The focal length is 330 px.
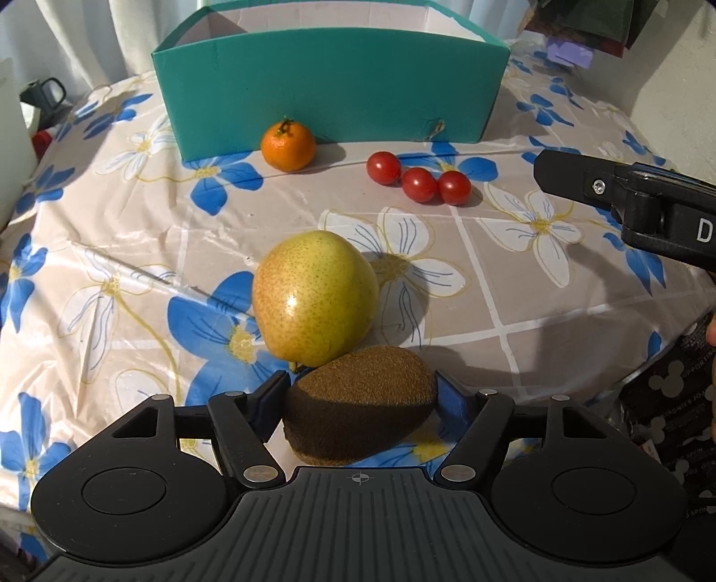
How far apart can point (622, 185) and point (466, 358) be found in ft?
0.42

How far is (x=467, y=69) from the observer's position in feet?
0.71

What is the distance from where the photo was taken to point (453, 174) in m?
0.23

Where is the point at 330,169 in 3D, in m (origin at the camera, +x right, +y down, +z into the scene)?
(-0.022, -0.100, 0.252)

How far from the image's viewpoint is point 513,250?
0.23 metres

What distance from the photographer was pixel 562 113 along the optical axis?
375mm

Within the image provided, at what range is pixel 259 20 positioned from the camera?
291mm

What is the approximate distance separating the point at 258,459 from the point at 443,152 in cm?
28.5

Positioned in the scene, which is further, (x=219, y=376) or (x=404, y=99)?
(x=404, y=99)

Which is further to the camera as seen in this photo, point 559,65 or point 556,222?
point 559,65

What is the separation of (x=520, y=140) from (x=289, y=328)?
0.32 m

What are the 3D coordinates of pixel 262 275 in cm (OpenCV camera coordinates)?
(-4.4, -0.9, 15.0)

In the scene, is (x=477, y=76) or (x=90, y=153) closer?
(x=477, y=76)

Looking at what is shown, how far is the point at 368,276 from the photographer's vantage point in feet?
0.51

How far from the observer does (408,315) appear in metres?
0.19

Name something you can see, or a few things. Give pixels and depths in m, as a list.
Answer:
- teal box [331,85]: 0.218 m
- yellow-green pear [316,298]: 0.139 m
- mandarin [289,146]: 0.221 m
- brown kiwi [363,421]: 0.115 m

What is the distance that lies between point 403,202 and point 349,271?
0.11 m

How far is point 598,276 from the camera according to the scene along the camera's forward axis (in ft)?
0.73
